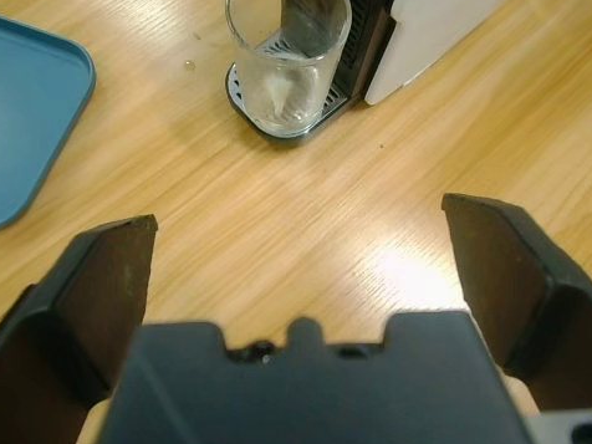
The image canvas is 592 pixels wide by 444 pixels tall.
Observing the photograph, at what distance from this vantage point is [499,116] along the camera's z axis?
34.8cm

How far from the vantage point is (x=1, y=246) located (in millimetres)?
270

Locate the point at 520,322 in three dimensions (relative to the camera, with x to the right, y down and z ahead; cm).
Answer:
(5.0, 2.3, 8.2)

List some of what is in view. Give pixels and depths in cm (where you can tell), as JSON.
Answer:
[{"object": "glass tumbler", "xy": [286, 45]}, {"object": "coffee", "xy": [284, 106], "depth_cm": 25.8}]

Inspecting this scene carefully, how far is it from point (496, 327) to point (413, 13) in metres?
0.209

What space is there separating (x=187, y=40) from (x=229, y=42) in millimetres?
37

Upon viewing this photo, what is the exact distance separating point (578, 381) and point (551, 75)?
0.394m

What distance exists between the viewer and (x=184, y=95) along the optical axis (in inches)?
12.60

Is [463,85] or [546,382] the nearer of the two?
[546,382]

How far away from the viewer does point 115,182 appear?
0.293 metres

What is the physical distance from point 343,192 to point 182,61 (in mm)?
181

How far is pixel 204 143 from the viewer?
0.310 metres

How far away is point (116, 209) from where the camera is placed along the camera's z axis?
0.943ft

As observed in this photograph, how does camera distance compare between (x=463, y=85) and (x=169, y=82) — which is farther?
(x=463, y=85)

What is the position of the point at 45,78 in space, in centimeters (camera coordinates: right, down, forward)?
(-20.6, -11.7, 30.7)

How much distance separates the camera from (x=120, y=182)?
11.56 inches

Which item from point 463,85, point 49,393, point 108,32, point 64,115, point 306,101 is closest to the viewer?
point 49,393

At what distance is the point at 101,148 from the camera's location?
0.982ft
